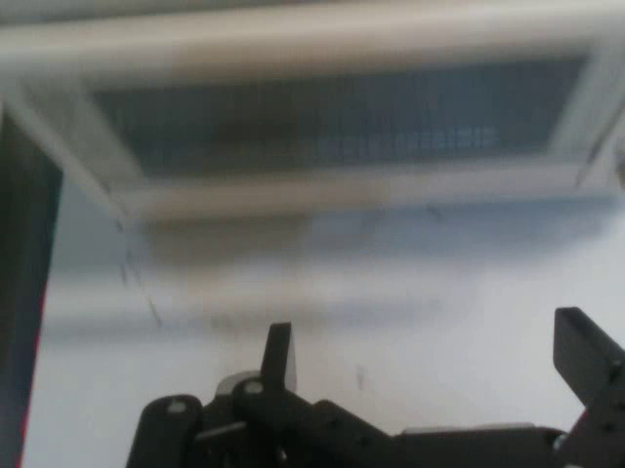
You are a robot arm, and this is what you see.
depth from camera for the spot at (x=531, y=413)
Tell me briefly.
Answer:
From the lens, the spot at (x=531, y=413) is about 47.7 centimetres away.
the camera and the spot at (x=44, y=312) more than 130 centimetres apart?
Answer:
No
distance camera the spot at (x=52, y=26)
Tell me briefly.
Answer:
The camera is separated from the spot at (x=52, y=26) by 35.7 centimetres.
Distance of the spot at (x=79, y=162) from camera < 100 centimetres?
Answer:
Yes
